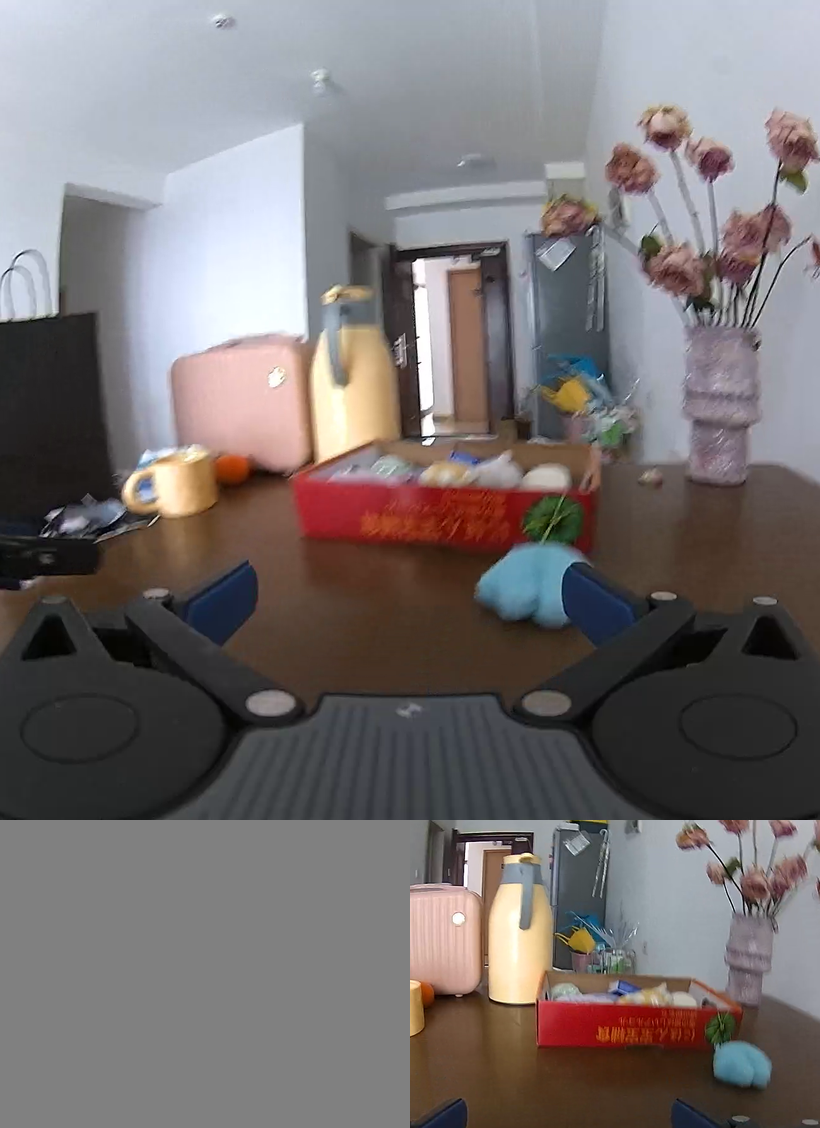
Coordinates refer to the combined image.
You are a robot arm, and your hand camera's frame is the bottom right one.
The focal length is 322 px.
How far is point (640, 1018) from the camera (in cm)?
46.0
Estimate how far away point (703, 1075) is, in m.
0.40
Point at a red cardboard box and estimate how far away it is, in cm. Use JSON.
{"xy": [637, 1031], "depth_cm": 46.8}
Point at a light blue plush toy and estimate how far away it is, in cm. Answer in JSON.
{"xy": [741, 1066], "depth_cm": 36.9}
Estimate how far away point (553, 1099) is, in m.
0.35
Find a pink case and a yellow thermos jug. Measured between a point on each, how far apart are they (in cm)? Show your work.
Pink case: pixel (417, 939), depth ≈ 62.1 cm
Yellow thermos jug: pixel (520, 939), depth ≈ 62.0 cm
Gap across the image ≈ 23.1 cm
Depth gap = 62.1 - 62.0 = 0.1 cm
Total distance = √(gap across the image² + depth gap²) = √(23.1² + 0.1²) = 23.1 cm
